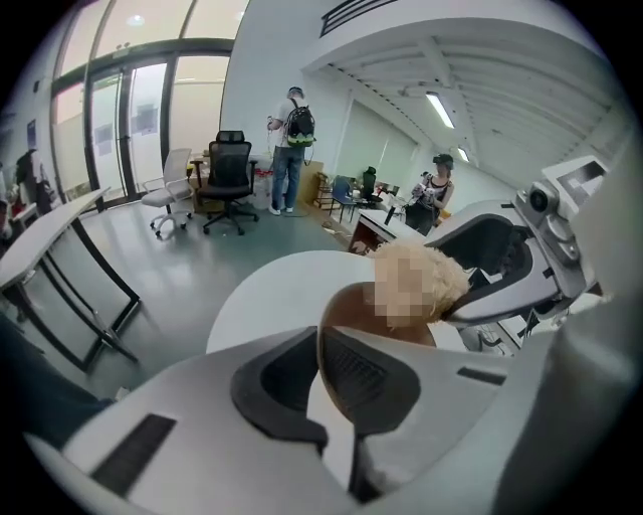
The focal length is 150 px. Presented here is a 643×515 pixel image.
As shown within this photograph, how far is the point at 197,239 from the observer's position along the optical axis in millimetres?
1294

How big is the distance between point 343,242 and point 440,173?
4.691ft

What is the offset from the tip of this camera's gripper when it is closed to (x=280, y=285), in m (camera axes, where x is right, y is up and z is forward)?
(-0.085, -0.009, 0.182)

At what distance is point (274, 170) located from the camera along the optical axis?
1775 millimetres

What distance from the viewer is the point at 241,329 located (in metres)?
0.204

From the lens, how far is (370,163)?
3659 mm

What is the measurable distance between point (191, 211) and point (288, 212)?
1.385 metres

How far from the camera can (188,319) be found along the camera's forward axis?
750 millimetres

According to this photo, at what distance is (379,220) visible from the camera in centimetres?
130.0

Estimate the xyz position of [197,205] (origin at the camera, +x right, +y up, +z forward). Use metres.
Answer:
(-1.606, 0.636, 1.622)

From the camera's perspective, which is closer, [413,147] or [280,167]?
[280,167]

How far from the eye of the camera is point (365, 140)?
3140 mm

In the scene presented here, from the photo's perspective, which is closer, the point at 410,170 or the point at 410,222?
the point at 410,222

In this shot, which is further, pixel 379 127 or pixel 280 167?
pixel 379 127

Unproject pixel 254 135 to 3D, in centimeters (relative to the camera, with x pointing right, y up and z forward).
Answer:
(-105.6, 193.2, 197.6)

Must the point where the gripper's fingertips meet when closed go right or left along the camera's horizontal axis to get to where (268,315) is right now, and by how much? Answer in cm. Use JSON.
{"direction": "left", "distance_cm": 9.3}

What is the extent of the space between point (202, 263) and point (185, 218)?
0.963 m

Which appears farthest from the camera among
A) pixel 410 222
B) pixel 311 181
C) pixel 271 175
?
pixel 311 181

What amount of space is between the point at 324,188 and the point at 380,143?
7.240 feet

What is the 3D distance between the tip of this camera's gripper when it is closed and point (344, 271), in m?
0.271

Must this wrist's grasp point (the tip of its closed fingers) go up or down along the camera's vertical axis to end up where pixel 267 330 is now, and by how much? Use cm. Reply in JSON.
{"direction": "down", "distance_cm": 6.7}

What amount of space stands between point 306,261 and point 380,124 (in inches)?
178.51

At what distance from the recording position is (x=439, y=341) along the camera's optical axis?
0.796 feet

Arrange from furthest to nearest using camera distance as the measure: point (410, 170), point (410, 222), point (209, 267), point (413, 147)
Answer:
point (410, 170), point (413, 147), point (410, 222), point (209, 267)

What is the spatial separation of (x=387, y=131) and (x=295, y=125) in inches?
134.59

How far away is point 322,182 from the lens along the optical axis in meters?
3.135

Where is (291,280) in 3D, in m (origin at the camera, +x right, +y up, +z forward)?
(-0.058, -0.054, 0.309)
